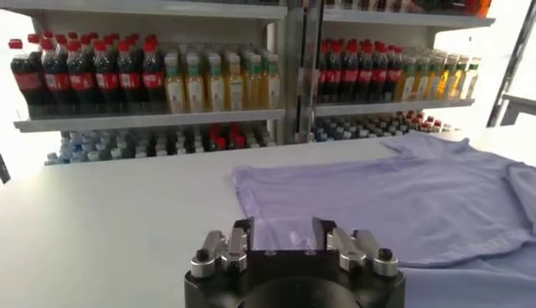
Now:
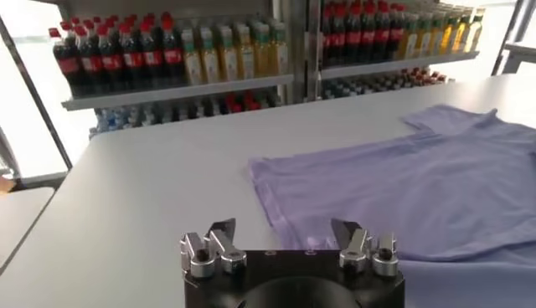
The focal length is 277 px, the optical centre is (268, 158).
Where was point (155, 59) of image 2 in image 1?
[131, 81]
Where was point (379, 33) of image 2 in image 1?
[377, 73]
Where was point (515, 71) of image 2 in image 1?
[513, 122]
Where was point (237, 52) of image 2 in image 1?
[225, 81]
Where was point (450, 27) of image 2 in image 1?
[446, 72]
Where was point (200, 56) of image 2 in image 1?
[184, 82]
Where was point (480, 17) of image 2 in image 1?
[475, 66]
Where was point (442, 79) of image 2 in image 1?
[438, 124]
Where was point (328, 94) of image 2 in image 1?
[321, 133]
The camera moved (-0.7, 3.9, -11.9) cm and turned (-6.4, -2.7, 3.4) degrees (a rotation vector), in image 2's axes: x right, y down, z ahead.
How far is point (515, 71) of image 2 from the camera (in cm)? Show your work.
Match in image 1: (513, 122)
Lens distortion: small
Without the rotation = (513, 122) rotated by (6.4, 2.7, -3.4) degrees = (540, 71)
Disparity in x = 540 − 515 = 25 px
Pixels from centre = 540 − 268 = 272 px
Depth = (focal length × move right − pixels from centre × move ahead) ÷ disparity = (277 × (-0.7) − 272 × (-11.9)) ÷ 25 = (-193.9 − (-3236.8)) ÷ 25 = 3042.9 ÷ 25 = 121.7 cm
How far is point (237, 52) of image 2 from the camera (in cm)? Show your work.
Match in image 1: (225, 81)
Lens distortion: small
Without the rotation = (225, 81) rotated by (6.4, 2.7, -3.4) degrees = (231, 50)
Disparity in x = 231 − 237 = -6 px, too small to triangulate
Depth by eye ≈ 108.2 cm
